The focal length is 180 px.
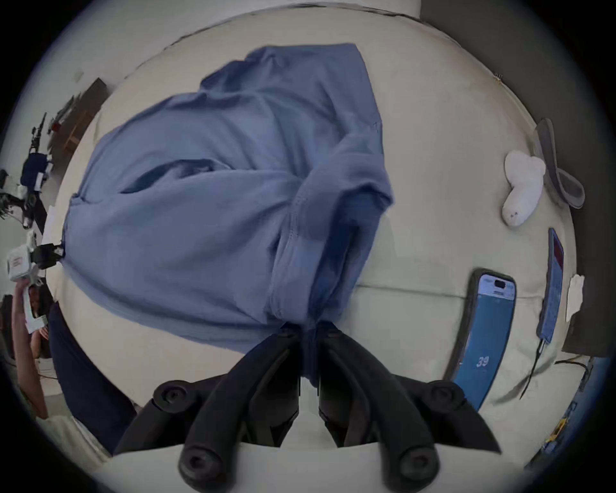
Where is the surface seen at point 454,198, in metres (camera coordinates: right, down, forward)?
(0.131, -0.043, 0.124)

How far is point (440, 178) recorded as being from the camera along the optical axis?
0.419 feet

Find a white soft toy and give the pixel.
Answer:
(521, 186)

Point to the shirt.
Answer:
[213,201]

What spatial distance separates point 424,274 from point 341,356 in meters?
0.101

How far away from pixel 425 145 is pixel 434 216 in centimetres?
7.3

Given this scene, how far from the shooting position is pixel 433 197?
12.8 centimetres

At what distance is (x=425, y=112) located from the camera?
14.0 centimetres

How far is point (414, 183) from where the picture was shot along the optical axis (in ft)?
0.431

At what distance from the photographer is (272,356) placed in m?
0.071

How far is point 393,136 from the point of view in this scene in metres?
0.139

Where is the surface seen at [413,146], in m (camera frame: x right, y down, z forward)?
(0.098, -0.093, 0.135)

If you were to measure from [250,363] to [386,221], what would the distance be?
0.434 ft

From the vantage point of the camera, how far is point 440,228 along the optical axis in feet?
0.413

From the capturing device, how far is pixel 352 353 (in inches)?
2.76
